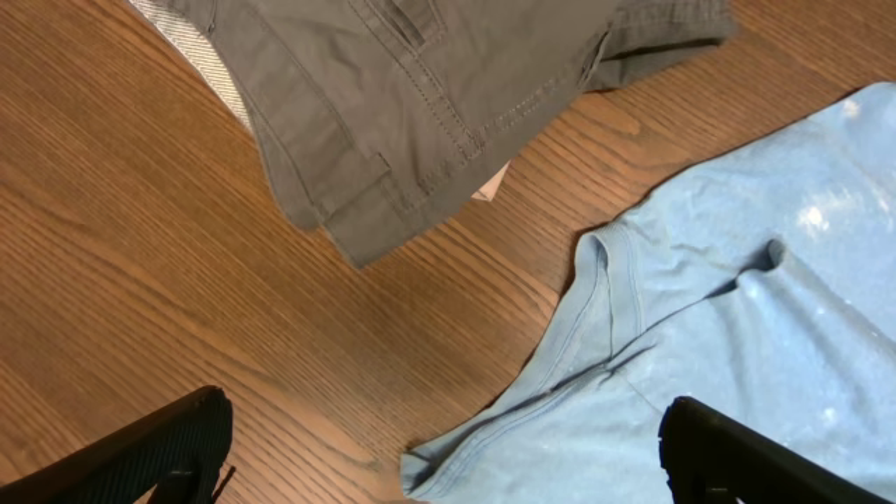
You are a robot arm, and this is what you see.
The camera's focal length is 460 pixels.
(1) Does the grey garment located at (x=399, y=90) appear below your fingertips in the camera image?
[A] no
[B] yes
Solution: [A]
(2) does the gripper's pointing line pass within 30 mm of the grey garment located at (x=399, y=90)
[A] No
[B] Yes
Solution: [A]
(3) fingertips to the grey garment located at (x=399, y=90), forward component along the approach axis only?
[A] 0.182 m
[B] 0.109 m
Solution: [A]
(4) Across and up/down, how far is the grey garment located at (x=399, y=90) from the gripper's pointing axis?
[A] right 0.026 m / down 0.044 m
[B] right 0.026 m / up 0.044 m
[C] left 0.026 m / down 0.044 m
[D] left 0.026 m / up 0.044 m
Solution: [D]
